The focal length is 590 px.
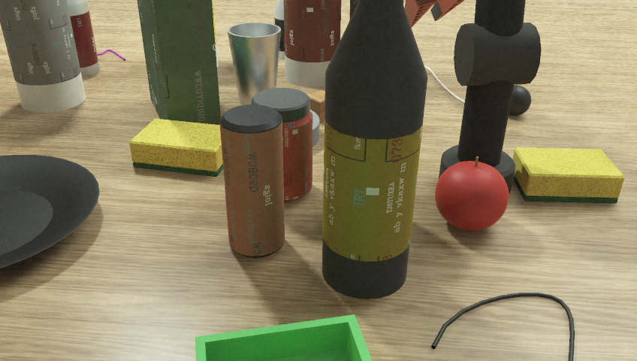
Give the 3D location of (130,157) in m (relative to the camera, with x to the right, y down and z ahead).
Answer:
(-0.228, -0.028, 0.721)

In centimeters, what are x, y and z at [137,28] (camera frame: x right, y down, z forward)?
(-36.5, -30.6, 120.2)

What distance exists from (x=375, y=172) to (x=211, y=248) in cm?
20.1

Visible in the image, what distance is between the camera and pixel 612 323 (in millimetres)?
481

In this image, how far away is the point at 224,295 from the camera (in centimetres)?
50.6

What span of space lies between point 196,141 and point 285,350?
1.048 ft

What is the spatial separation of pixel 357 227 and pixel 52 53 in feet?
1.820

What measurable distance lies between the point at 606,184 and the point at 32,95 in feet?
2.419

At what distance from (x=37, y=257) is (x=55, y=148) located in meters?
0.231

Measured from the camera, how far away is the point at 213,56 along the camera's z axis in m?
0.726

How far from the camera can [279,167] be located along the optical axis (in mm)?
516

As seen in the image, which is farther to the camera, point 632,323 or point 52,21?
point 52,21

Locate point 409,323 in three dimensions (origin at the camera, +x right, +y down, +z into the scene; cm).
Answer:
(7.4, 11.5, 48.0)

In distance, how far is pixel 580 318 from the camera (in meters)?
0.486

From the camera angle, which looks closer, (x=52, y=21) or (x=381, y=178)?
(x=381, y=178)

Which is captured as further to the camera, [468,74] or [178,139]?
[178,139]

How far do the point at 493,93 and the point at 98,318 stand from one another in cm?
41.9

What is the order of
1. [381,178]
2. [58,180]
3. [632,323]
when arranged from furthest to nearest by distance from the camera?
[58,180] → [632,323] → [381,178]

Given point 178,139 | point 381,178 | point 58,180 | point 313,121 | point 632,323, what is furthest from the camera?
point 313,121

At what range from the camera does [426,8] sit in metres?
0.775

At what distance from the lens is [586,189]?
0.633 meters

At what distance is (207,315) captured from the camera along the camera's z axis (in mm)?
485

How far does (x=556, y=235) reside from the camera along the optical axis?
58.9 cm
